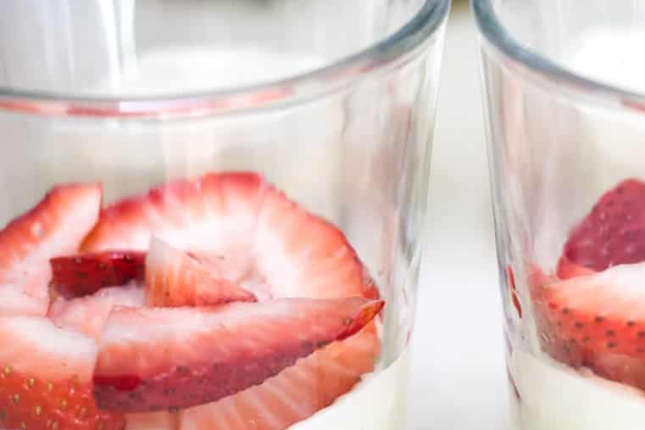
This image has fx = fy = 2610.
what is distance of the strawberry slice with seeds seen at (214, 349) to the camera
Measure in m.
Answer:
0.334
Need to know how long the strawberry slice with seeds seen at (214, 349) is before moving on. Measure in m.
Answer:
0.037
